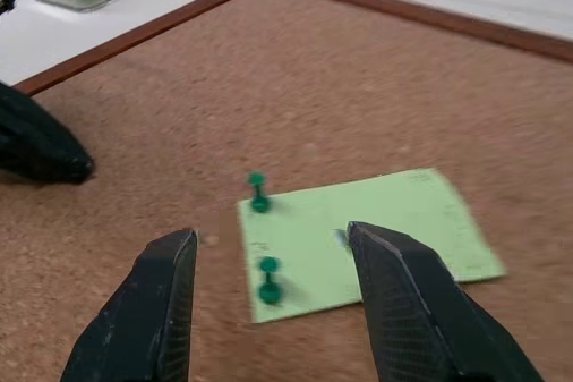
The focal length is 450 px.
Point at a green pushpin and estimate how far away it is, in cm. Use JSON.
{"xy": [271, 293], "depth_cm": 13.7}
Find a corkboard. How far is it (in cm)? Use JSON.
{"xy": [310, 91], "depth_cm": 21.5}
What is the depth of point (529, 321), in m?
0.120
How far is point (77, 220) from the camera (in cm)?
17.4
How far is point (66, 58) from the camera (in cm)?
30.4
